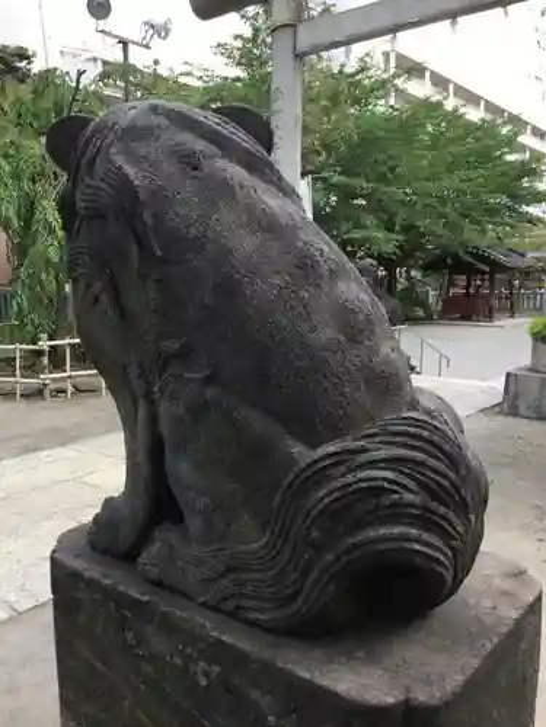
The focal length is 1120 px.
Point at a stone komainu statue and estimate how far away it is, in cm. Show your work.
Location: (252, 384)
Opposite edges: (108, 114), (383, 611)
Apparent size = √((383 - 108)² + (611 - 114)²) = 568 px
Physical size ≈ 88.0 cm
Depth = focal length × physical size / apparent size = 1120 × 88.0 / 568 = 173.5 cm
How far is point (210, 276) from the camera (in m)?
1.737
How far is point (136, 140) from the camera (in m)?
1.831
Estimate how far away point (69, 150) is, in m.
1.948
